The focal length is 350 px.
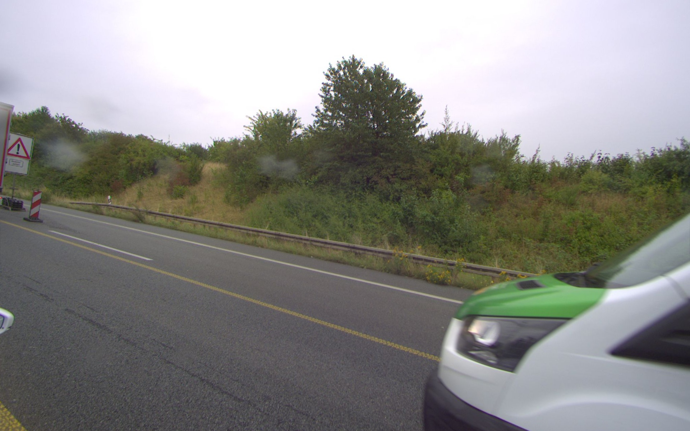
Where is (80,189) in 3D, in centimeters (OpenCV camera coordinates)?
(-2590, -337, 3452)

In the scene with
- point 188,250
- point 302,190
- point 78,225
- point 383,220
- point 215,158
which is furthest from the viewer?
point 215,158

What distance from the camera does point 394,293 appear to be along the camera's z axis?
8598mm

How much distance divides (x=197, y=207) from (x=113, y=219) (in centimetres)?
640

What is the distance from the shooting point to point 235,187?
93.6 ft

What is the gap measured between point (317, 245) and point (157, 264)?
7.73 metres

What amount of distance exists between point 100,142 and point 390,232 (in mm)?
40561

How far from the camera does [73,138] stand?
4752cm

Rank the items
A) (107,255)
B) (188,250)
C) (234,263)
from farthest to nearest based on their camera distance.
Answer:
(188,250), (234,263), (107,255)

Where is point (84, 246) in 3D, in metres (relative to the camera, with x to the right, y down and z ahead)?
(-7.13, 0.55, 9.67)

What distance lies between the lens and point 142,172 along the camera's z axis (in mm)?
36381

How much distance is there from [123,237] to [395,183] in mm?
13641

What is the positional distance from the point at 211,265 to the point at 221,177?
77.5 ft

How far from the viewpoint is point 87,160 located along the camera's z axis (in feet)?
120

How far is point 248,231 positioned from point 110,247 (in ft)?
25.3

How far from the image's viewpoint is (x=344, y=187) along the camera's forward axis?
21.9 meters

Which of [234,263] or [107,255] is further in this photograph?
[234,263]

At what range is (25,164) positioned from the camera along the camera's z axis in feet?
62.3

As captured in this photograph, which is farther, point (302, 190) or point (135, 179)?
point (135, 179)

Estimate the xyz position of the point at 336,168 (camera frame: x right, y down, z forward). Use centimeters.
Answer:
(-67, -358, 2319)

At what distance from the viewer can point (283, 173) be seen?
27093mm

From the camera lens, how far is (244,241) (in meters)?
16.9

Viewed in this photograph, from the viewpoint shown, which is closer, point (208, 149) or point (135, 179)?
point (135, 179)
